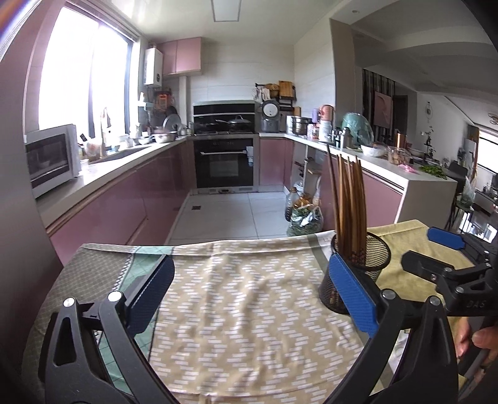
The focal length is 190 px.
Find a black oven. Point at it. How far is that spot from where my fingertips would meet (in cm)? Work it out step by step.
Where the fingertips would meet: pixel (250, 250), depth: about 13.1 cm
Black oven: pixel (223, 162), depth: about 241.9 cm
Forward = object depth - fingertip depth = 241.9 - 13.1 = 228.8 cm
Right of the fingertips: about -35.2 cm
Down from the fingertips: about -53.4 cm
Distance = sqrt(forward^2 + right^2 + down^2) = sqrt(228.8^2 + (-35.2)^2 + (-53.4)^2) = 237.6 cm
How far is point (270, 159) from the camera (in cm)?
246.4
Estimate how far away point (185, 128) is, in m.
2.494
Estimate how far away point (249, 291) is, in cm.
27.3
